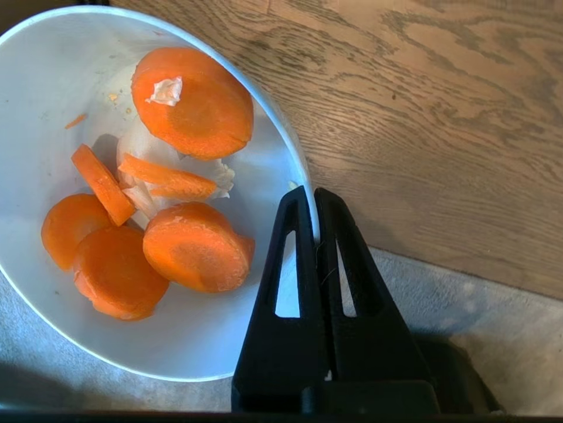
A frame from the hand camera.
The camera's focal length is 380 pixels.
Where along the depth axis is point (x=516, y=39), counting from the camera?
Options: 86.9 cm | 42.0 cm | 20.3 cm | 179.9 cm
42.0 cm

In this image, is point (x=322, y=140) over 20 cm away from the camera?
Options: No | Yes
Yes

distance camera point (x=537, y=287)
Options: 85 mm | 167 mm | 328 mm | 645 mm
645 mm

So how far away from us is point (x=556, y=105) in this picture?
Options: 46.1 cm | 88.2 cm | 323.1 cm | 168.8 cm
46.1 cm

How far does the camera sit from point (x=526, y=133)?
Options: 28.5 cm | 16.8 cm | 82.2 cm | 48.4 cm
48.4 cm

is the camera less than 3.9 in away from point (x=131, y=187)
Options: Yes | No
No

